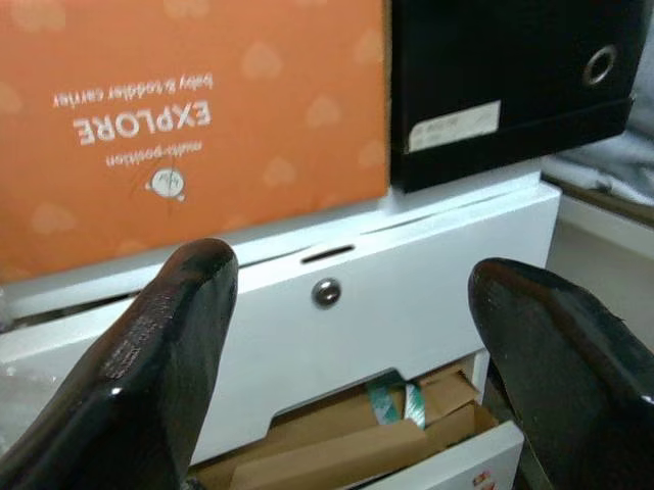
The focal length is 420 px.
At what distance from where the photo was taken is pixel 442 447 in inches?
19.92

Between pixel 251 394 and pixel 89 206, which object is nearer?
pixel 89 206

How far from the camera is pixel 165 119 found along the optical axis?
234 mm

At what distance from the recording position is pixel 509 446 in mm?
483

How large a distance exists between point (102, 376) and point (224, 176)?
216mm

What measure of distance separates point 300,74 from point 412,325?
0.22 metres

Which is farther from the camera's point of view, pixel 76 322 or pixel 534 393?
pixel 76 322

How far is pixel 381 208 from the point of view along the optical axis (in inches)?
12.29

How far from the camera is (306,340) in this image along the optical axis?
0.33 meters

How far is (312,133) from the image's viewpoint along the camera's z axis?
0.868 ft

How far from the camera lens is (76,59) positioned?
0.684 feet

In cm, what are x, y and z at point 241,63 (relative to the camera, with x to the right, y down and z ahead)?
(-4.9, -10.3, 23.3)

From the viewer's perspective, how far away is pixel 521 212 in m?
0.34

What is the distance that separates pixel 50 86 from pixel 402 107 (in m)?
0.20

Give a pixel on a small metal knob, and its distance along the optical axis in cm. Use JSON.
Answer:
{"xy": [327, 294], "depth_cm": 31.1}

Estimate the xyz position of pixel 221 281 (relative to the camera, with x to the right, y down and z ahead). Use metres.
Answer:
(-0.022, 0.007, 0.085)

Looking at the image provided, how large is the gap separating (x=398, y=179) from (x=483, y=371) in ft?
0.99

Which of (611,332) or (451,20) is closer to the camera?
(611,332)
